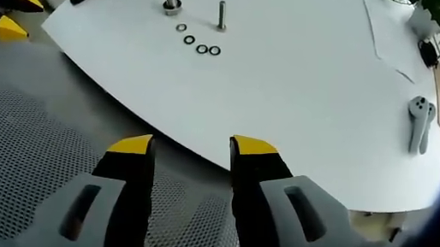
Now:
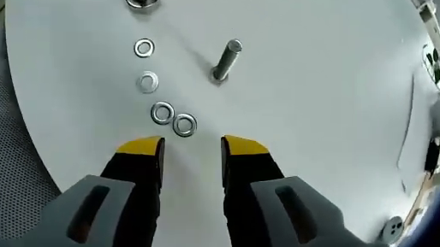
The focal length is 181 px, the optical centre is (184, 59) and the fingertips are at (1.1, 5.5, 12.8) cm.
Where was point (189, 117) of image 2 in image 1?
[216, 46]
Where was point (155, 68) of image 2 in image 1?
[190, 33]
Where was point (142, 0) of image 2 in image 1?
[172, 7]
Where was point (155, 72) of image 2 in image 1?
[191, 34]
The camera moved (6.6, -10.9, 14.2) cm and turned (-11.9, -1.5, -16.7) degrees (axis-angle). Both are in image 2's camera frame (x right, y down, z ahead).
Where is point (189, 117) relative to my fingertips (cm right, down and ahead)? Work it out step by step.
In image 1: (216, 46)
Lens distortion: small
Without the rotation = (216, 46) rotated by (11.9, 1.5, 16.7) degrees = (230, 18)
Parallax in y = 18 − 117 = -99 px
Pixels from centre = 18 − 59 = -41 px
Depth = (focal length × move down − pixels from centre × move ahead) ÷ parallax = (181 × (-10.9) − (-41) × 14.2) ÷ (-99) = (-1972.9 − (-582.2)) ÷ (-99) = -1390.7 ÷ (-99) = 14.0 cm
Right of the camera ≈ 0.4 cm
Down from the camera ≈ 4.7 cm
Offset = (right, down, depth) − fingertips = (0.4, 4.7, 14.0) − (1.1, 5.5, 12.8) = (-0.7, -0.8, 1.2) cm
Would closing now pinch that exact spot? maybe
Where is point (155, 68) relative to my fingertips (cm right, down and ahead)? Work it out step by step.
In image 1: (190, 33)
Lens distortion: small
Without the rotation = (190, 33) rotated by (11.9, 1.5, 16.7) degrees = (208, -3)
Parallax in y = -3 − 68 = -71 px
Pixels from centre = -3 − 59 = -62 px
Depth = (focal length × move down − pixels from centre × move ahead) ÷ parallax = (181 × (-10.9) − (-62) × 14.2) ÷ (-71) = (-1972.9 − (-880.4)) ÷ (-71) = -1092.5 ÷ (-71) = 15.4 cm
Right of the camera = (x − centre x) × depth ÷ focal length = (155 − 184) × 15.4 ÷ 181 = -2.5 cm
Down from the camera = (y − centre y) × depth ÷ focal length = (68 − 59) × 15.4 ÷ 181 = 0.8 cm
Offset = (right, down, depth) − fingertips = (-2.5, 0.8, 15.4) − (1.1, 5.5, 12.8) = (-3.6, -4.7, 2.6) cm
Would closing now pinch that exact spot? no
